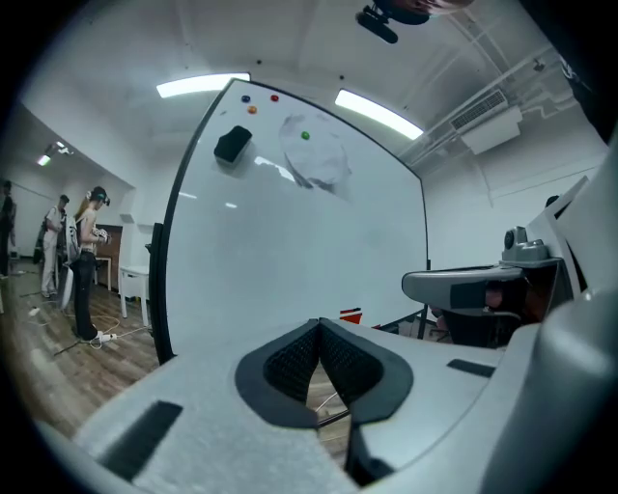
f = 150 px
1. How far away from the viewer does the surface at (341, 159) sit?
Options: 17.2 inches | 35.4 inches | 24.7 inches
17.2 inches
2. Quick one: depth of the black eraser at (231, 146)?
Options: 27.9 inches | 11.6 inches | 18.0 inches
11.6 inches
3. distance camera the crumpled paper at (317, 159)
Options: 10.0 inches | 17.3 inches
17.3 inches
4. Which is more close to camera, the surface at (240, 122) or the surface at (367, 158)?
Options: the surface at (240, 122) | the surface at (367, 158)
the surface at (240, 122)
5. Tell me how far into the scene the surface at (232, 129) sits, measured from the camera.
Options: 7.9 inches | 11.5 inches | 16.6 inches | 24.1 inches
11.5 inches
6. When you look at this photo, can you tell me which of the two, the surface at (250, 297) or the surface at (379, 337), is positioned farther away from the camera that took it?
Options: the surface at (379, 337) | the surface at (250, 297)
the surface at (250, 297)
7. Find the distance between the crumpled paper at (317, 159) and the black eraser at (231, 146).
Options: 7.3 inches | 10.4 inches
10.4 inches
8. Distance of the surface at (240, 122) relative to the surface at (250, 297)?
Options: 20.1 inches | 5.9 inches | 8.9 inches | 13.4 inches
20.1 inches
